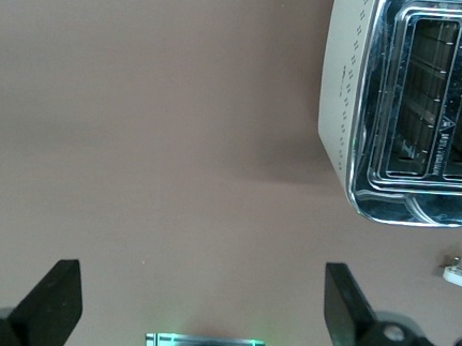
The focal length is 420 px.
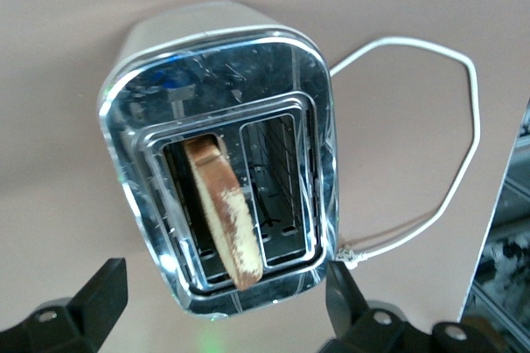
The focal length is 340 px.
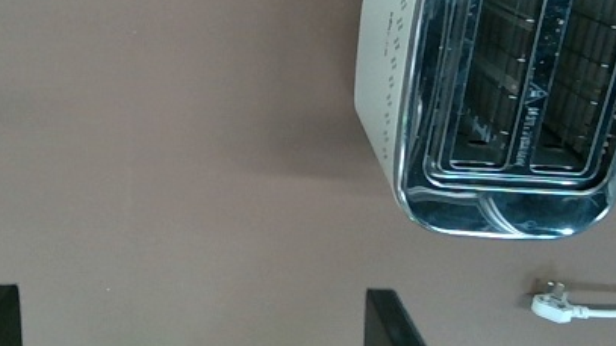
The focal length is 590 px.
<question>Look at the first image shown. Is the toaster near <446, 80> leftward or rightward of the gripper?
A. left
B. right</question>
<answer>B. right</answer>
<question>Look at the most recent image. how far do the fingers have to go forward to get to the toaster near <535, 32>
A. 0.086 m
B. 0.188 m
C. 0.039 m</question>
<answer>B. 0.188 m</answer>
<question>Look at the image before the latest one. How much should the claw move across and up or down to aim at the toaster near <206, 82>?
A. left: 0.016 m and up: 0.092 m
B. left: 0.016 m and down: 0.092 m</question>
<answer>A. left: 0.016 m and up: 0.092 m</answer>
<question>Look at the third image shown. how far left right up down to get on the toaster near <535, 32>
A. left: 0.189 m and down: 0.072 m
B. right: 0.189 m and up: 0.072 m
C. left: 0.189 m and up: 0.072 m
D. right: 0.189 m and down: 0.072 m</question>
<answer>B. right: 0.189 m and up: 0.072 m</answer>
